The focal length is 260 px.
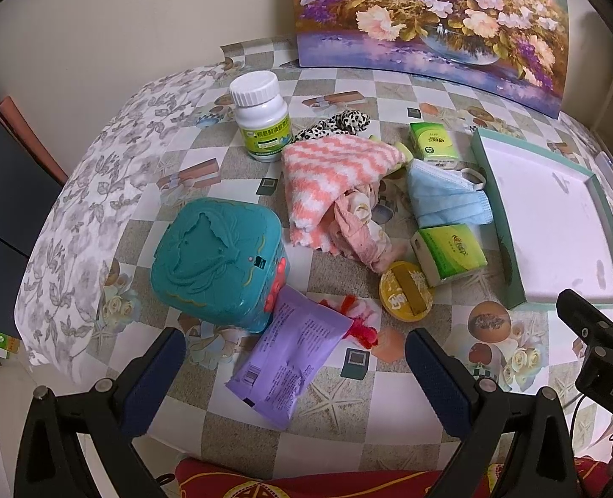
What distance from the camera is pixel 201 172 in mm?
312

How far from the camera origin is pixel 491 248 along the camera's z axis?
0.739 ft

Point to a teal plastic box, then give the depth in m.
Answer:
(219, 269), 0.148 m

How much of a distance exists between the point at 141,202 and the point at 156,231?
0.070 m

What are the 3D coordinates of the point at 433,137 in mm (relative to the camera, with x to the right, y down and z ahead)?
(155, -135, 268)

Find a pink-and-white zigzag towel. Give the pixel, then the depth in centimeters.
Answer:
(329, 172), 19.6 centimeters

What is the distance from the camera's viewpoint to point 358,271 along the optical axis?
23.2 cm

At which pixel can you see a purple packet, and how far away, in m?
[291, 358], 0.184 m

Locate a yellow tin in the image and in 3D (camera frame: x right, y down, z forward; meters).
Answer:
(405, 295), at (0.080, 0.037, 0.197)

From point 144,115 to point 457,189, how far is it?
590 mm

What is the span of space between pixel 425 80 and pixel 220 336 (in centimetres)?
52.2

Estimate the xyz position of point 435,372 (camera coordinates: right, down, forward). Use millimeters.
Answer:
(47, 44, 78)

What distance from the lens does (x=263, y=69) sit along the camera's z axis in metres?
0.439

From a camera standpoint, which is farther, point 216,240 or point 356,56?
point 356,56

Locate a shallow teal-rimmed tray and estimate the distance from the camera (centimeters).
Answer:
(494,202), 23.0 centimeters

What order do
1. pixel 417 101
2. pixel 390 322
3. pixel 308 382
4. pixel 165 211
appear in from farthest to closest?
pixel 417 101 → pixel 165 211 → pixel 390 322 → pixel 308 382

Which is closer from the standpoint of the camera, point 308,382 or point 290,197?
point 308,382

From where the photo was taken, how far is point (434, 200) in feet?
0.750

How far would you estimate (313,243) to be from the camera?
232mm

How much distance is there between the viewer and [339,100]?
35.4cm

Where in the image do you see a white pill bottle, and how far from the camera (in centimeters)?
(261, 113), 23.9 centimeters

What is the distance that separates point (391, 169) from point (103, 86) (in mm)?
942

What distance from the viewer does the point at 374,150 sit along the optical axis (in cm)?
21.6
